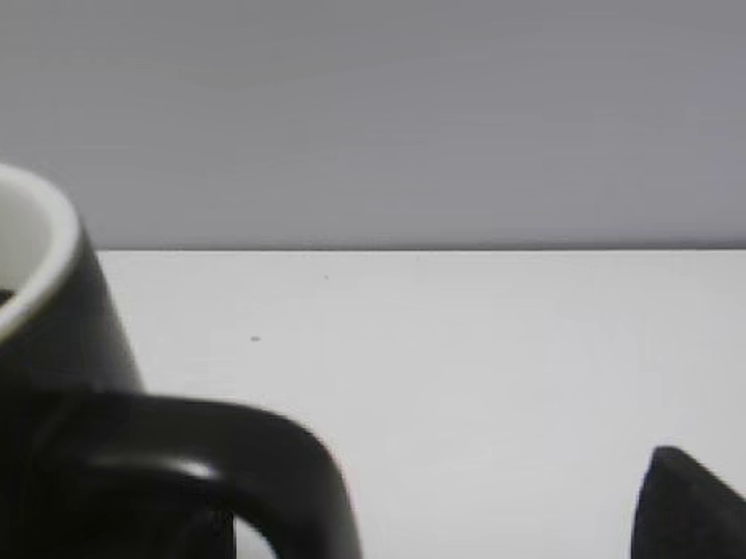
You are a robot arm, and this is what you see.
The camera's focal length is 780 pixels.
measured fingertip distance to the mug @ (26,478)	60 millimeters
